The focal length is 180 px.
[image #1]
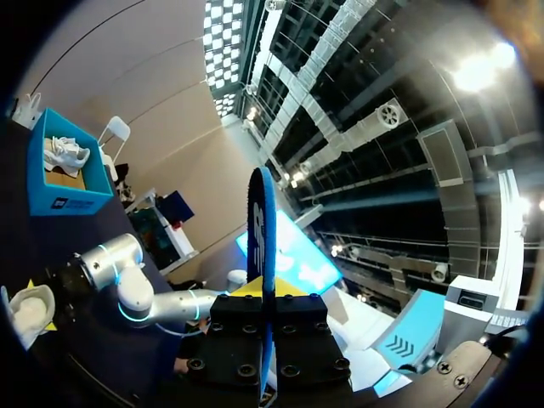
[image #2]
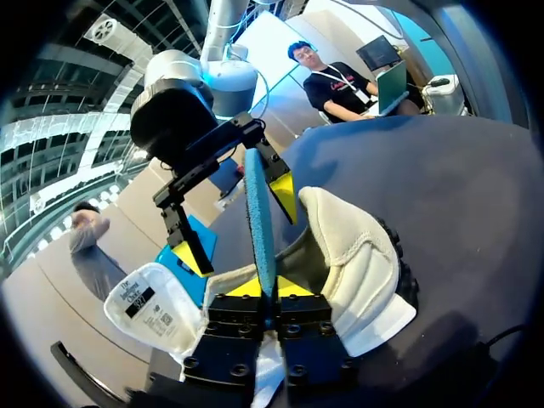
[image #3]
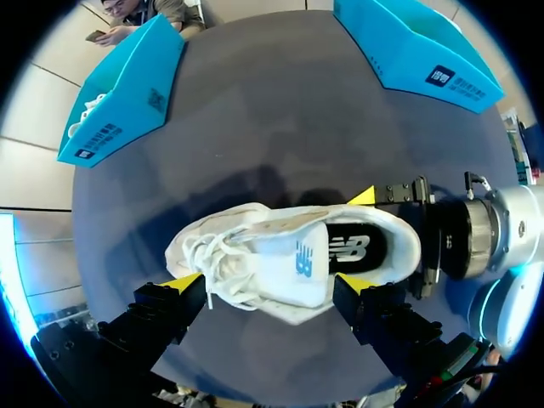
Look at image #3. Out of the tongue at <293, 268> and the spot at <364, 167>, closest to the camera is the tongue at <293, 268>.
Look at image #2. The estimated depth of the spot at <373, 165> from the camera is 0.27 meters.
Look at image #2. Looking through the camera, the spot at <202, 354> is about 0.05 meters away.
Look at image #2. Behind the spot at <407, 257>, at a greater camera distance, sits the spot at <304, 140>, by 0.64 meters.
